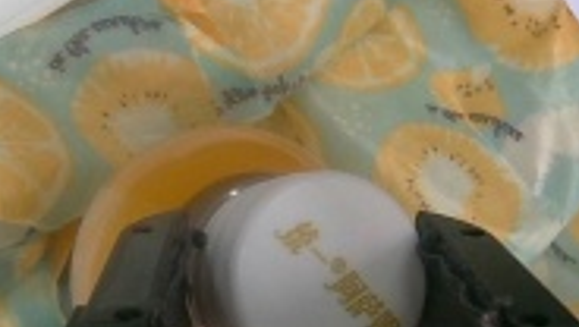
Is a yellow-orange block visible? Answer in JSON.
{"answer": false}
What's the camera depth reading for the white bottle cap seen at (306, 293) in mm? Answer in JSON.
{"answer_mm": 89}
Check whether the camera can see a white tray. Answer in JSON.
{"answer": false}
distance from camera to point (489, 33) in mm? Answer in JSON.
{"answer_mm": 230}
